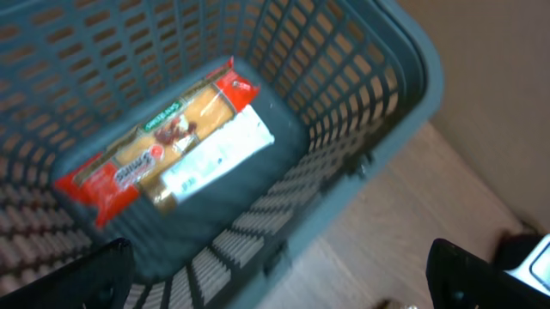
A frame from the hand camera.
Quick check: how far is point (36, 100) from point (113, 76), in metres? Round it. Roughly 0.08 metres.
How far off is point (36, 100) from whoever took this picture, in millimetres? Depth: 286 millimetres.
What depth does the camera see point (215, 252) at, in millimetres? That's 321 millimetres.
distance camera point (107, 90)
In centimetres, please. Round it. That's 35 centimetres.
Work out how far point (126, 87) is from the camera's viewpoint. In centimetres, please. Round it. The camera is 37 centimetres from point (126, 87).
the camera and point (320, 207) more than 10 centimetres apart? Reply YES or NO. YES
